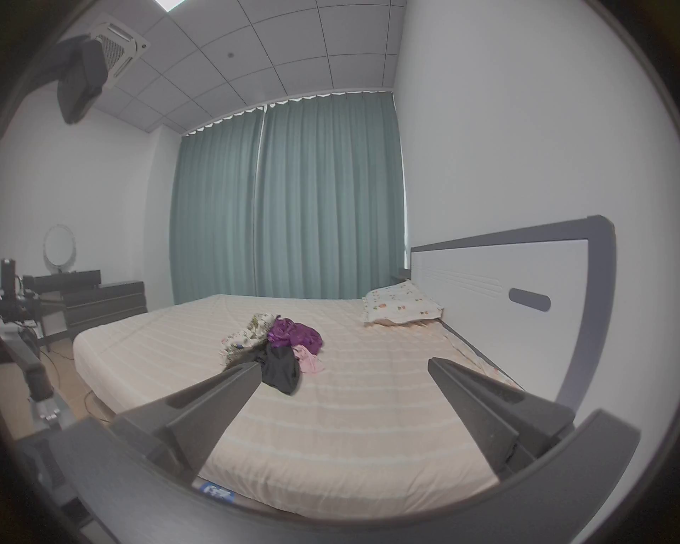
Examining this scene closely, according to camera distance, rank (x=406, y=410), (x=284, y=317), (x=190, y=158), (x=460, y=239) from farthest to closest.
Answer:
(x=190, y=158), (x=284, y=317), (x=460, y=239), (x=406, y=410)

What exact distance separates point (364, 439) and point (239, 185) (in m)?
2.609

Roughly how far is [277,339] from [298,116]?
100.15 inches

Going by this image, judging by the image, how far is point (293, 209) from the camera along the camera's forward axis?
1.971 m

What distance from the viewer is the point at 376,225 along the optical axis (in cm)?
191.0

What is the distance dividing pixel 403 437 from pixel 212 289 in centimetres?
267.2

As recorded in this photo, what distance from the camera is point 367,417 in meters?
0.367

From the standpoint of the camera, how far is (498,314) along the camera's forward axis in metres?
0.472

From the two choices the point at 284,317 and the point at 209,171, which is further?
the point at 209,171

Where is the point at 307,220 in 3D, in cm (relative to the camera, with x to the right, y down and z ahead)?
(-34.7, -56.8, 196.7)

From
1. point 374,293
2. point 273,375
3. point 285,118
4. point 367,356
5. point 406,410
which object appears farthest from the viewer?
point 285,118

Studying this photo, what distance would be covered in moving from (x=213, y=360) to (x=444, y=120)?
1.626 m

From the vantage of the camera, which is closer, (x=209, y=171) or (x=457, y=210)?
(x=457, y=210)

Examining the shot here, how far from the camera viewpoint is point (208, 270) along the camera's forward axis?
2.178 metres

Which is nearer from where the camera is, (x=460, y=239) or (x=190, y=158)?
(x=460, y=239)

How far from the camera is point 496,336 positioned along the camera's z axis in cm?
46.8

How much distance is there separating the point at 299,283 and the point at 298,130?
6.144 feet

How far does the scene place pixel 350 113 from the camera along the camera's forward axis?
1793mm

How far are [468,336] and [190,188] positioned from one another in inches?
136.30

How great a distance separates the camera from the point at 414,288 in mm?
1328

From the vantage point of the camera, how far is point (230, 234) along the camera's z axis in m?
2.094

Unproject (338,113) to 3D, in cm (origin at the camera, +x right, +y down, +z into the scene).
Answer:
(-1.7, -193.9, 180.9)

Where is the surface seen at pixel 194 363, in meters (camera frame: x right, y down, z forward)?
(-0.540, 0.341, 0.531)
